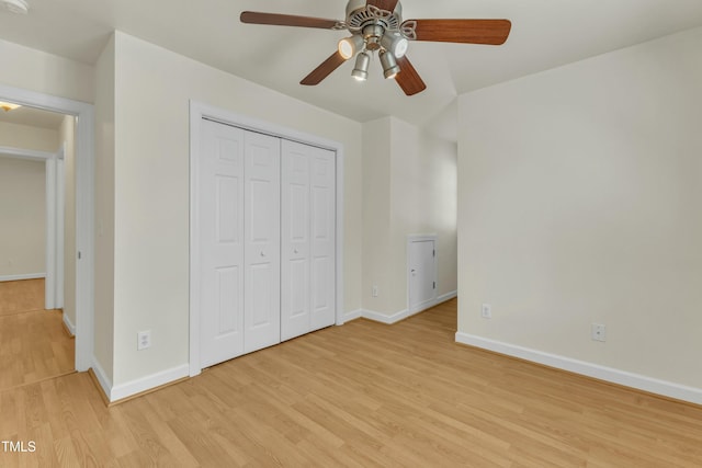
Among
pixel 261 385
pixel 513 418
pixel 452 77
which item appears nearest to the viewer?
pixel 513 418

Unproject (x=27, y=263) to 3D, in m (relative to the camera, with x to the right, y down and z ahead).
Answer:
(-6.44, 0.59, 6.08)

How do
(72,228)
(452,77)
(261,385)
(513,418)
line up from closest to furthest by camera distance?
(513,418) → (261,385) → (452,77) → (72,228)

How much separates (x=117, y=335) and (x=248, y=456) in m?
1.21

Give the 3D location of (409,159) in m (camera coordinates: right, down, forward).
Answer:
(0.75, -0.95, 3.88)

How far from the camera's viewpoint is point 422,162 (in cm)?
412

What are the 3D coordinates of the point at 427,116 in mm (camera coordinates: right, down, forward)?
(896, -1380, 3584)

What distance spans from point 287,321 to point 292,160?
1.63 meters

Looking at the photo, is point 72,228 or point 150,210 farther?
point 72,228

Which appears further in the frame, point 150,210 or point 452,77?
point 452,77

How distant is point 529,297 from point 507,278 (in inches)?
9.0

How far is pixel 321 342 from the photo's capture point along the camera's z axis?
3045 millimetres

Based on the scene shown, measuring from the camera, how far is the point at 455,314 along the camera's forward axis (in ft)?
13.0

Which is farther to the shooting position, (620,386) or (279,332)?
(279,332)

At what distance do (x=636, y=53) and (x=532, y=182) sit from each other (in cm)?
107

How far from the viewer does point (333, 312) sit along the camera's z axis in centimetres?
356

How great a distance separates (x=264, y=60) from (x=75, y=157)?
1.86 meters

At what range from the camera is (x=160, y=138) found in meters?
2.19

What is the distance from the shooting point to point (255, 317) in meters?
2.80

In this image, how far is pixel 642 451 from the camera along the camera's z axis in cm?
158

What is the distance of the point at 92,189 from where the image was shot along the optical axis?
238cm

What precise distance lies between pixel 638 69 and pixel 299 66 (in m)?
2.48

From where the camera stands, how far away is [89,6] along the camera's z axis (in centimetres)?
176
